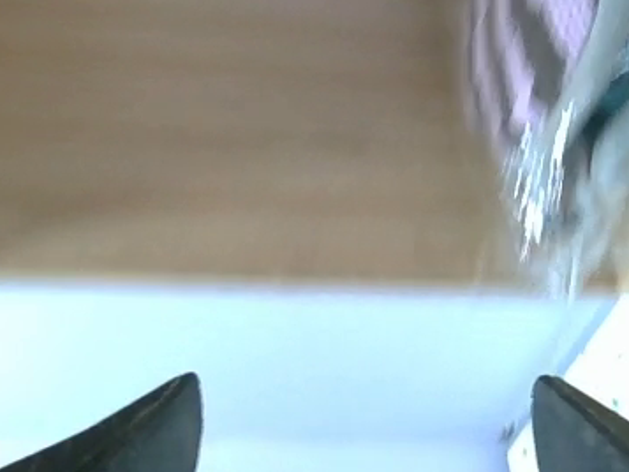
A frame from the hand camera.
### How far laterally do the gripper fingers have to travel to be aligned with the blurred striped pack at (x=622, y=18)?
Right by 4.4 centimeters

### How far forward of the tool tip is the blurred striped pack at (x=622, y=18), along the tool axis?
3.2 centimeters

